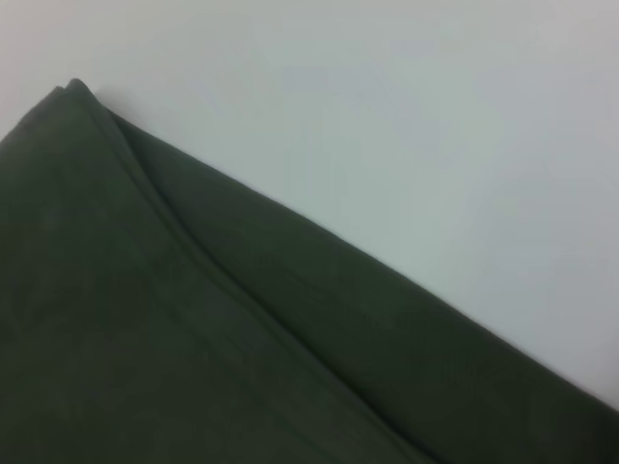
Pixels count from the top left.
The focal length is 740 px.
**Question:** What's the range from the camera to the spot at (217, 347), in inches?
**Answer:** 9.9 inches

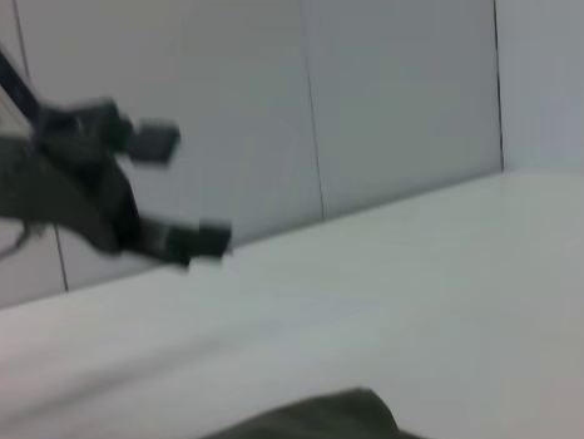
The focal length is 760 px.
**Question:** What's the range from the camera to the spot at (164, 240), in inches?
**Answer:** 21.1 inches

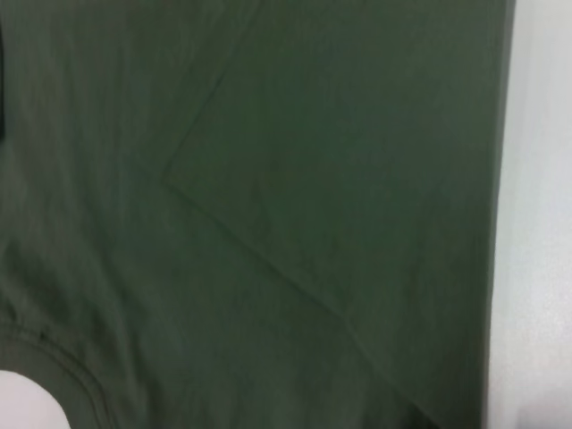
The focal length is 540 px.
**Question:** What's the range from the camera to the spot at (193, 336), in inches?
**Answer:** 10.1 inches

